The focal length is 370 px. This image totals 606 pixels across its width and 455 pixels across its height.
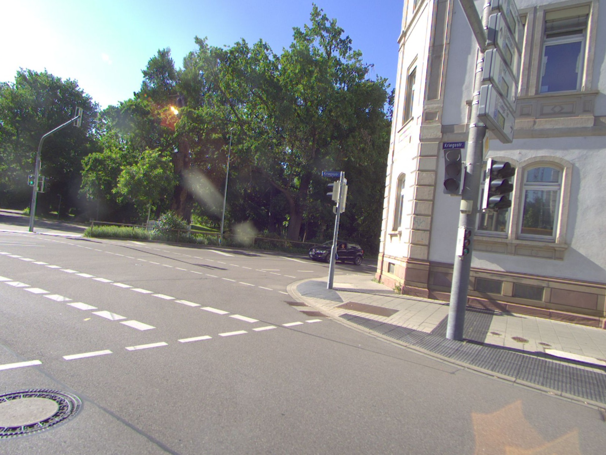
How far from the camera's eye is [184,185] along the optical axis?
32.7 m

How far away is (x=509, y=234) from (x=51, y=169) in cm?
5540

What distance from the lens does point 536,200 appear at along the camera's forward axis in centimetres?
1005

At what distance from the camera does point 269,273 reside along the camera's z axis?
14790 millimetres

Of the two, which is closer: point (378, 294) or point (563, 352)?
point (563, 352)

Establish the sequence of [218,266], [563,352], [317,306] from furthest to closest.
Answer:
[218,266]
[317,306]
[563,352]

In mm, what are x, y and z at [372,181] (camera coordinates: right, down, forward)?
(6136, -3900, 33744)

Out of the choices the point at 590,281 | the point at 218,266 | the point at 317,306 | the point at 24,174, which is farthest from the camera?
the point at 24,174

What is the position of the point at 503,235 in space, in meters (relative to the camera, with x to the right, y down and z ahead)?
(5.41, 0.22, 10.35)

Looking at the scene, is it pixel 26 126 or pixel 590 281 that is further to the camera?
pixel 26 126

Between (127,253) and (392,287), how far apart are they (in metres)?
10.4

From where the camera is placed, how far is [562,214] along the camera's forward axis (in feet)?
31.5

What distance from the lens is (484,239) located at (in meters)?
10.3

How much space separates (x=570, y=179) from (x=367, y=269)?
46.6 feet

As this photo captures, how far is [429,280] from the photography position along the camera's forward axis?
1096 cm

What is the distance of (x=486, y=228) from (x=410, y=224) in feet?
6.61

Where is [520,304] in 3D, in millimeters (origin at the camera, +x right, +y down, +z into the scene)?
(5603, 1923, 9856)

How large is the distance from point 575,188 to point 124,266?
40.7ft

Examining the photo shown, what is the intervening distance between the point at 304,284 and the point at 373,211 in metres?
27.4

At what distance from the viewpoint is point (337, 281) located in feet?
45.9

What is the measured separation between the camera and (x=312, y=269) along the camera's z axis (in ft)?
60.9

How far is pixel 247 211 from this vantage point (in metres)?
67.0

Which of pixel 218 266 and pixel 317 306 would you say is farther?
pixel 218 266
